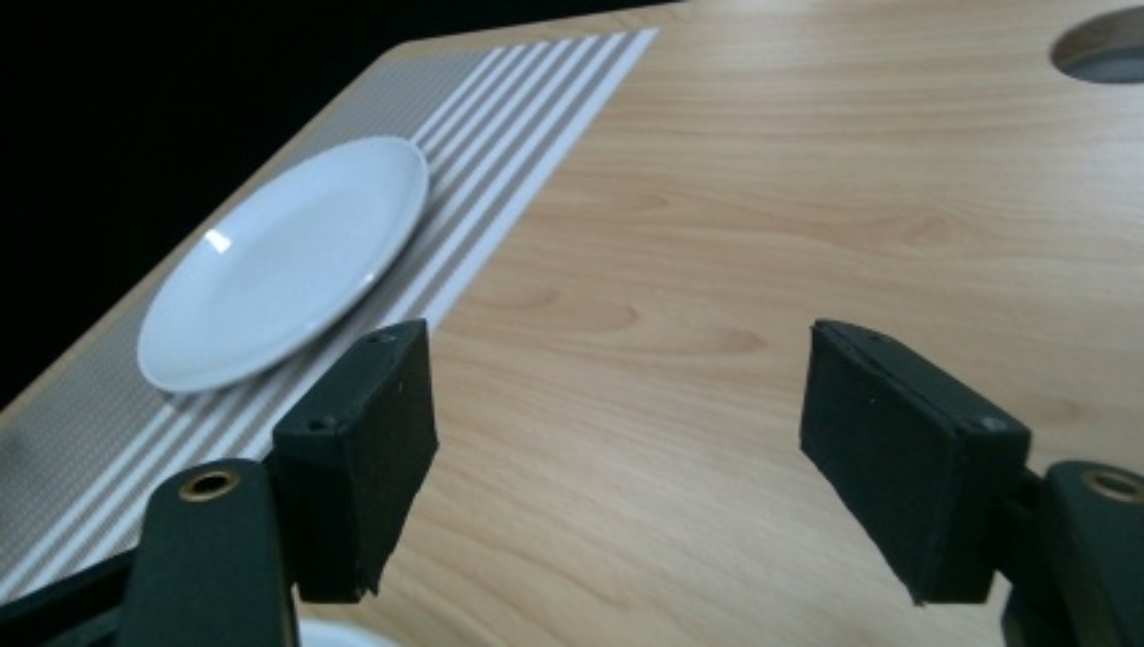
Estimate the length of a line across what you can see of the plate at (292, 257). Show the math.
Actual span ≈ 19.7 cm
Edge pixels: (147, 379), (420, 151)
Apparent span = sqrt((420 - 147)^2 + (379 - 151)^2) = 356 px
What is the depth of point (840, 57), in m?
0.28
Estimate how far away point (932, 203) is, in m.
0.21
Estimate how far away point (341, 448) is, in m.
0.07
